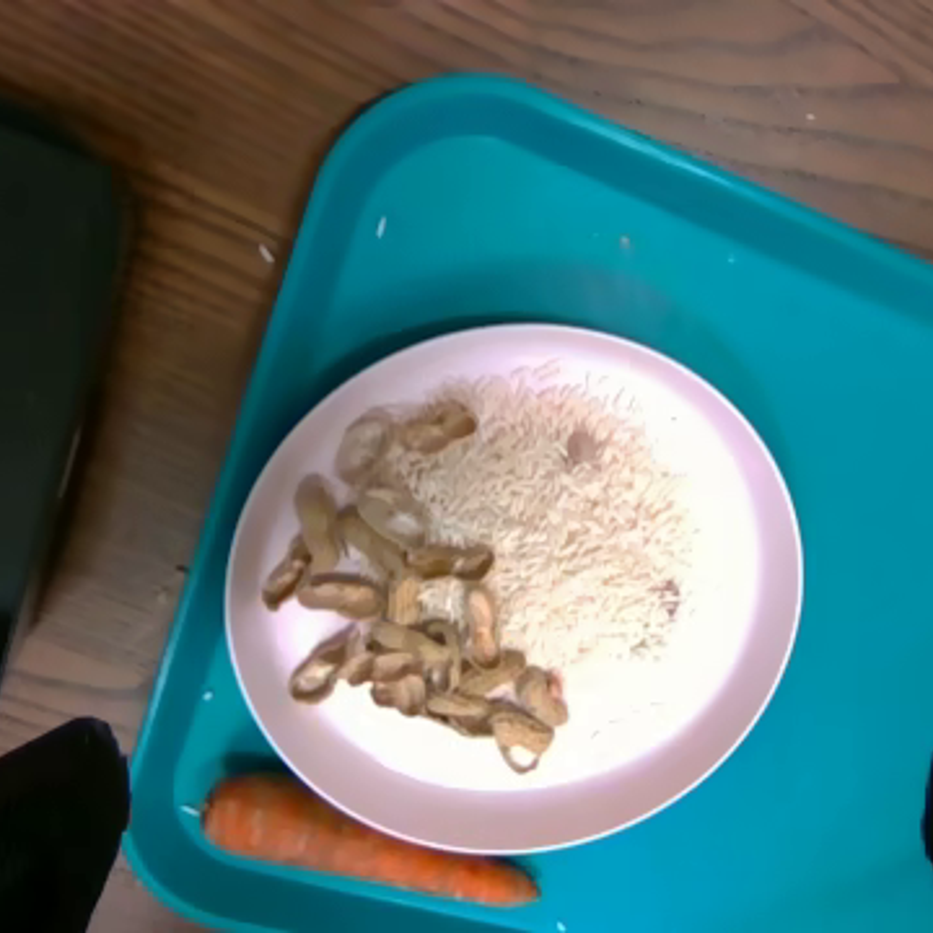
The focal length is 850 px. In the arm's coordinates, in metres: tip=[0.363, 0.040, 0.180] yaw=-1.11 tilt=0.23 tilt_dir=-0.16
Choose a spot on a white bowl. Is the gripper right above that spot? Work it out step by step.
White bowl: pixel (418, 778)
Going straight down, the gripper lands at: (450, 425)
Error right in the image ≈ -0.013 m
Error up in the image ≈ -0.127 m
Image right, in the arm's axes = (cos(yaw), sin(yaw)) = (cos(-1.11), sin(-1.11)) = (0.445, -0.896)
Image up, in the arm's axes = (-sin(yaw), cos(yaw)) = (0.896, 0.445)
Move = error right · image right + error up · image up = -0.013 · (0.445, -0.896) + (-0.127) · (0.896, 0.445) = (-0.120, -0.045) m
Goal = tip + move = (0.363, 0.040) + (-0.120, -0.045) = (0.243, -0.005) m
Distance to move = √((-0.120)² + (-0.045)²) = 0.128 m
Lined up (within 0.02 m)? 0.128 ≥ 0.02, so no
